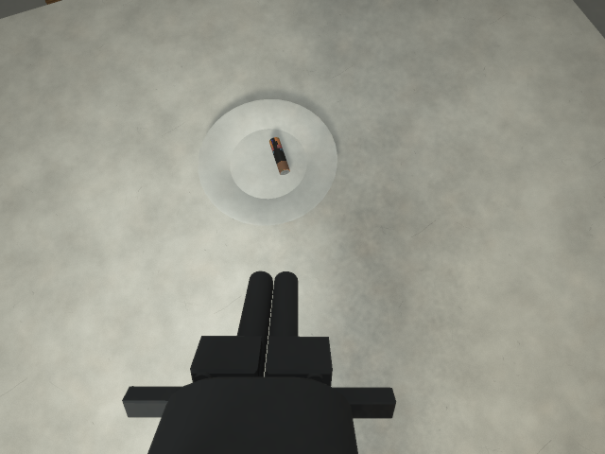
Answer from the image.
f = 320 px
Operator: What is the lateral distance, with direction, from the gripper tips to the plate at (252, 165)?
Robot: Left 47 millimeters
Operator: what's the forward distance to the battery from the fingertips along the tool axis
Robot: About 279 millimeters
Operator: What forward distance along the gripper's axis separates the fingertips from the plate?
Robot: About 287 millimeters
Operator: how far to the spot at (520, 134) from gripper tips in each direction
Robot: Right 315 millimeters, up 14 millimeters, forward 309 millimeters
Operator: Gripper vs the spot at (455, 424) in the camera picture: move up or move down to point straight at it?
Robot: Down
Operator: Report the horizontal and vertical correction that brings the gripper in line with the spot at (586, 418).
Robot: Right 318 millimeters, down 236 millimeters
